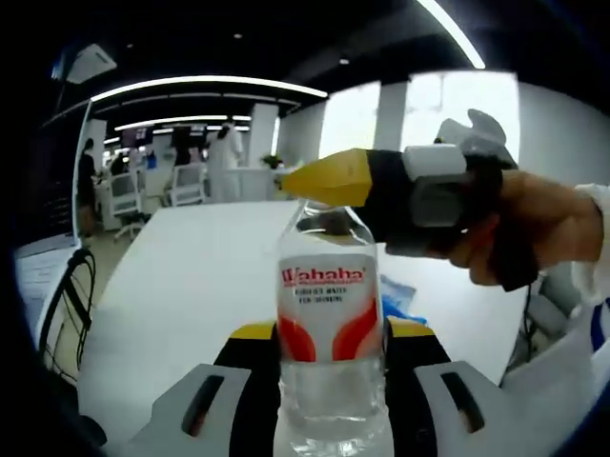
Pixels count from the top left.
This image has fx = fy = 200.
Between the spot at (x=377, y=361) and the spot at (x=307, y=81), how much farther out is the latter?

around 11.7 ft

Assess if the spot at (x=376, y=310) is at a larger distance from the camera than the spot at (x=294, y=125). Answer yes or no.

no

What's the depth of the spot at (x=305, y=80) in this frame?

around 11.7 ft

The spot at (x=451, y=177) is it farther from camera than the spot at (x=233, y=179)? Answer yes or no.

no

